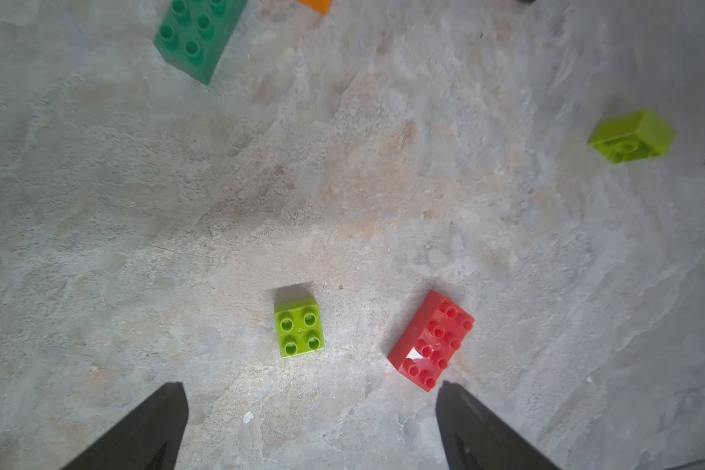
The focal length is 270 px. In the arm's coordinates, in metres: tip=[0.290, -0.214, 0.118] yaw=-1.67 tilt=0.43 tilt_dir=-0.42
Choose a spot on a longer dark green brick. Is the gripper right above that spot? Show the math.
Longer dark green brick: at (202, 29)
Going straight down, the gripper lands at: (294, 310)
Error right in the image: about -0.053 m
Error up in the image: about 0.164 m
Image right, in the arm's axes = (cos(yaw), sin(yaw)) = (cos(-1.67), sin(-1.67)) = (-0.099, -0.995)
Image up, in the arm's axes = (-sin(yaw), cos(yaw)) = (0.995, -0.099)
Move = error right * image right + error up * image up = -0.053 * (-0.099, -0.995) + 0.164 * (0.995, -0.099) = (0.168, 0.036) m
Goal = tip + move = (0.290, -0.214) + (0.168, 0.036) = (0.458, -0.178) m
Length of the move = sqrt(0.168^2 + 0.036^2) = 0.172 m
Lined up (within 0.02 m)? 0.172 >= 0.02, so no
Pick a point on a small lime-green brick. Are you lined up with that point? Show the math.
Small lime-green brick: at (299, 328)
Going straight down, the gripper lands at: (294, 310)
Error right in the image: about 0.003 m
Error up in the image: about -0.012 m
Image right, in the arm's axes = (cos(yaw), sin(yaw)) = (cos(-1.67), sin(-1.67)) = (-0.099, -0.995)
Image up, in the arm's axes = (-sin(yaw), cos(yaw)) = (0.995, -0.099)
Move = error right * image right + error up * image up = 0.003 * (-0.099, -0.995) + (-0.012) * (0.995, -0.099) = (-0.012, -0.002) m
Goal = tip + move = (0.290, -0.214) + (-0.012, -0.002) = (0.278, -0.216) m
Length of the move = sqrt((-0.012)^2 + (-0.002)^2) = 0.012 m
Lined up (within 0.02 m)? 0.012 < 0.02, so yes
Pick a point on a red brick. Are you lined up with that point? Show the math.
Red brick: at (431, 341)
Going straight down, the gripper lands at: (294, 310)
Error right in the image: about 0.101 m
Error up in the image: about -0.026 m
Image right, in the arm's axes = (cos(yaw), sin(yaw)) = (cos(-1.67), sin(-1.67)) = (-0.099, -0.995)
Image up, in the arm's axes = (-sin(yaw), cos(yaw)) = (0.995, -0.099)
Move = error right * image right + error up * image up = 0.101 * (-0.099, -0.995) + (-0.026) * (0.995, -0.099) = (-0.036, -0.098) m
Goal = tip + move = (0.290, -0.214) + (-0.036, -0.098) = (0.254, -0.312) m
Length of the move = sqrt((-0.036)^2 + (-0.098)^2) = 0.104 m
Lined up (within 0.02 m)? 0.104 >= 0.02, so no
